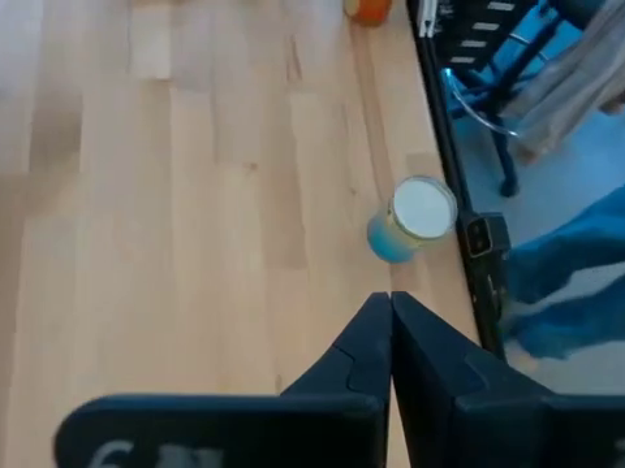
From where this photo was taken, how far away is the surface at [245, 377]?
I'd say 43 cm.

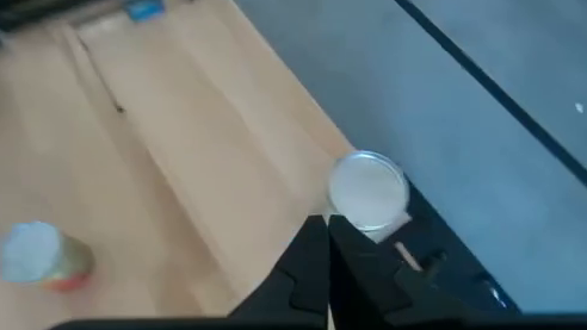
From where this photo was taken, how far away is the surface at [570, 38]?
I'd say 177 cm.

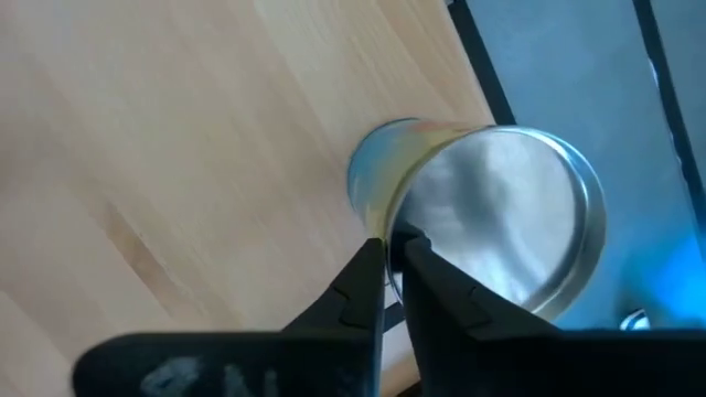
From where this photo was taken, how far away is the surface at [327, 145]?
I'd say 18 cm.

